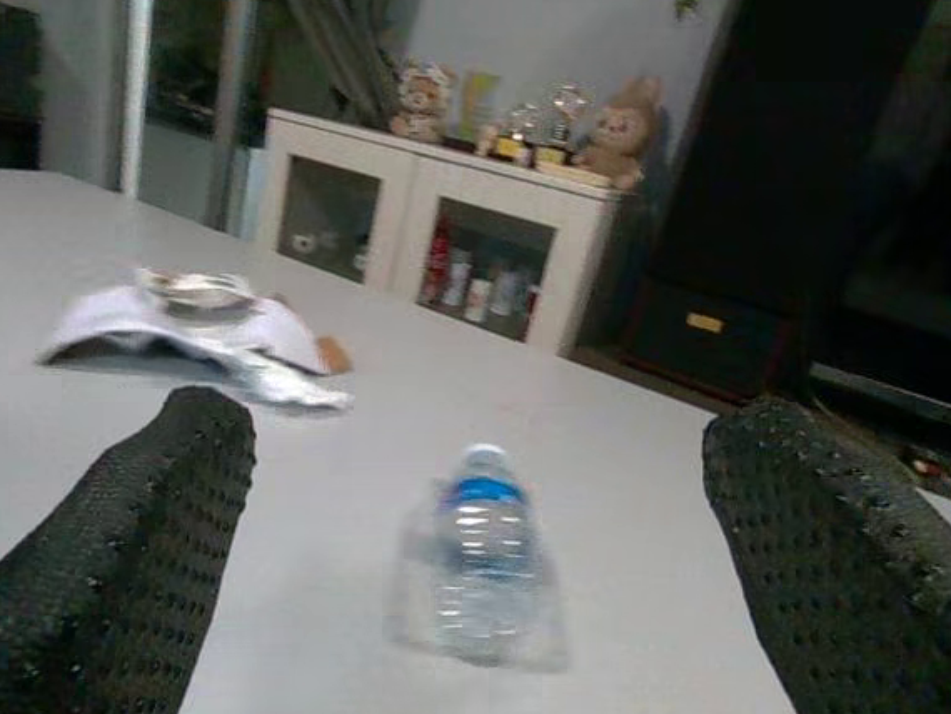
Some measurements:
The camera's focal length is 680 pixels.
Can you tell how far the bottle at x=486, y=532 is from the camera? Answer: That's 34.0 centimeters.
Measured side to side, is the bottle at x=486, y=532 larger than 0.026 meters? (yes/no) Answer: yes
